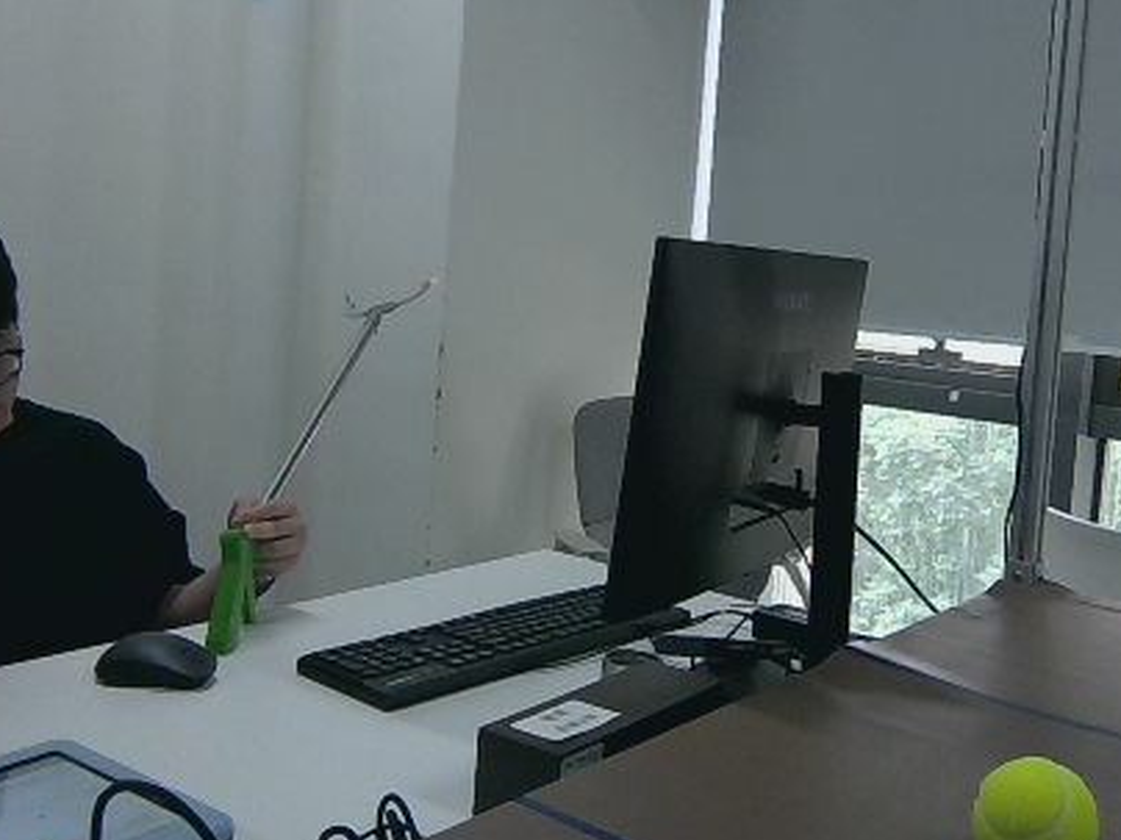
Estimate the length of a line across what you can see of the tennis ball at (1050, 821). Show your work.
True size ≈ 6.8 cm
Opposite edges: (972, 821), (1097, 821)
Size in pixels = 1097 - 972 = 125 px
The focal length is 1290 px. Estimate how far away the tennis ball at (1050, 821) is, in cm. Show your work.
Distance from the camera = focal length · true size / size in pixels = 1290 · 6.8 / 125 = 70.2 cm
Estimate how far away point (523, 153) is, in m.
2.547
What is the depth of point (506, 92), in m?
2.498
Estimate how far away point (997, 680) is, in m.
1.072
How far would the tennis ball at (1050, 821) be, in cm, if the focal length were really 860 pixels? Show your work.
Distance from the camera = focal length · true size / size in pixels = 860 · 6.8 / 125 = 46.8 cm
